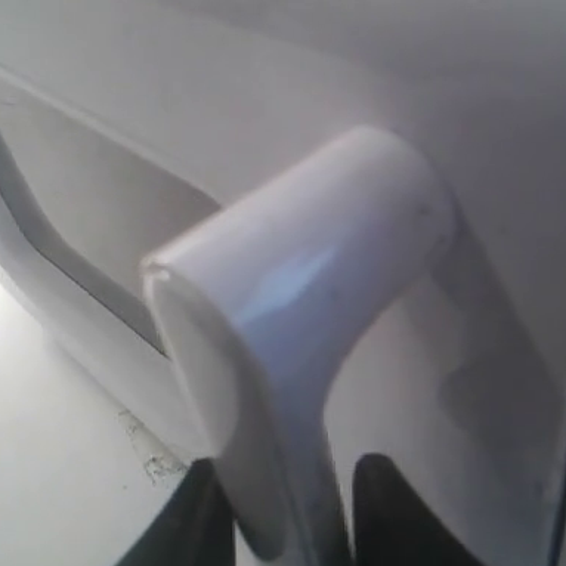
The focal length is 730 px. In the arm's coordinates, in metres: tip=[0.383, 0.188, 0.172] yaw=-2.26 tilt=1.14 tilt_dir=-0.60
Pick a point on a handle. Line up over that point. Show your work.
Handle: pixel (291, 296)
Going straight down, the gripper lands at: (283, 532)
Error right in the picture ≈ 0.009 m
Error up in the picture ≈ 0.001 m
Picture right, in the arm's axes = (cos(yaw), sin(yaw)) = (cos(-2.26), sin(-2.26)) = (-0.636, -0.772)
Picture up, in the arm's axes = (-sin(yaw), cos(yaw)) = (0.772, -0.636)
Move = error right · picture right + error up · picture up = 0.009 · (-0.636, -0.772) + 0.001 · (0.772, -0.636) = (-0.005, -0.008) m
Goal = tip + move = (0.383, 0.188) + (-0.005, -0.008) = (0.378, 0.180) m
Distance to move = √((-0.005)² + (-0.008)²) = 0.009 m
Lined up before the move (within 0.02 m)? 0.009 < 0.02, so yes
